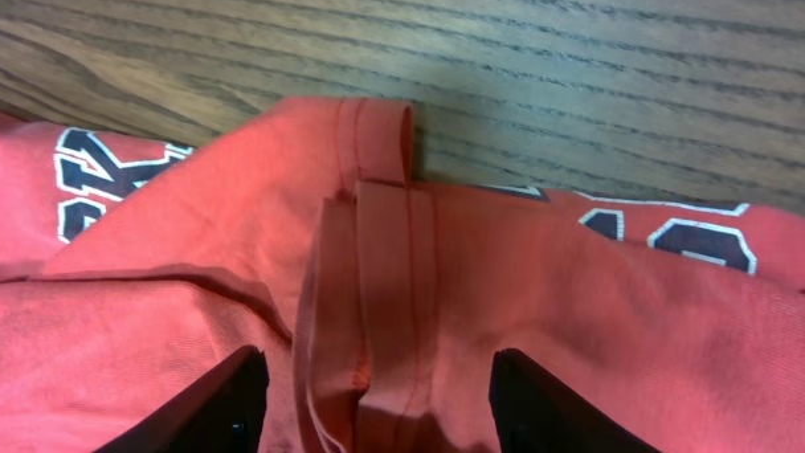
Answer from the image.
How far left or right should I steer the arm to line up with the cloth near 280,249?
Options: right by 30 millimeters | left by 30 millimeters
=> left by 30 millimeters
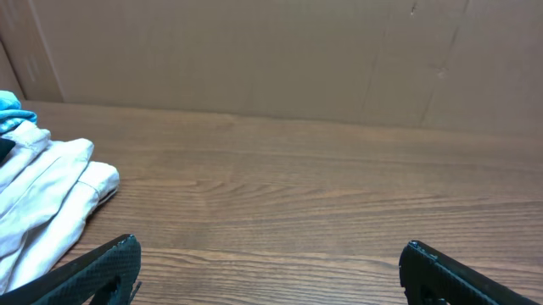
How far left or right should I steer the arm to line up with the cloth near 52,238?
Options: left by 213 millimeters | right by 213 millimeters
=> left by 213 millimeters
